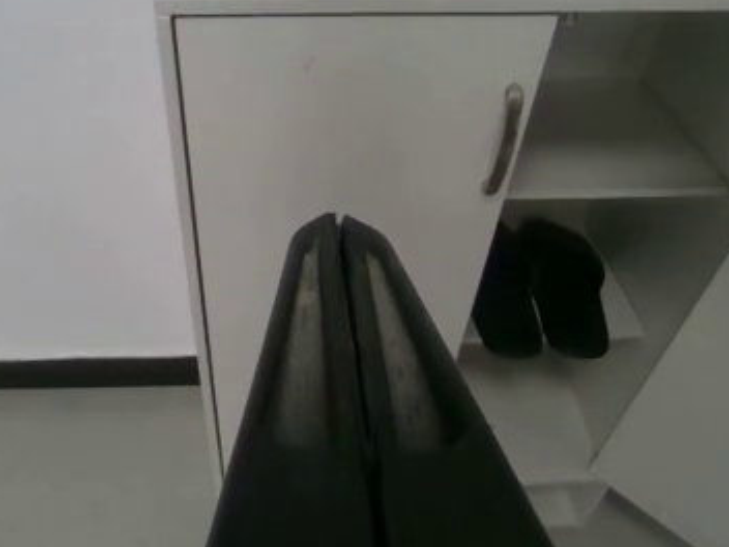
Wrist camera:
How far is the spot at pixel <332, 191> from where the picture was taken? (in cm) Return JSON. -> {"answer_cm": 57.0}
What is the range offset of the spot at pixel <605, 210> behind the spot at pixel <709, 266>? (in cm) Return JSON. -> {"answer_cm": 22.4}
Say the depth of the spot at pixel <705, 342>. (in cm) Return JSON. -> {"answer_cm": 79.3}
